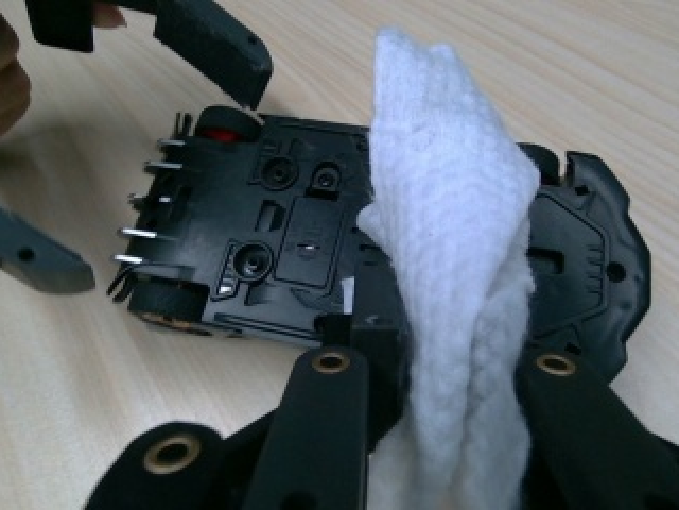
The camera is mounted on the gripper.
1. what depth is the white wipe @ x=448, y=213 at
7.8 centimetres.
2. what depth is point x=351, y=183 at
11.2 centimetres.
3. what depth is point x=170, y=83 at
22.7 centimetres.
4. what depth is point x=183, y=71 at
23.2 centimetres.
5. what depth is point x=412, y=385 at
7.6 centimetres.
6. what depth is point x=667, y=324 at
12.5 centimetres.
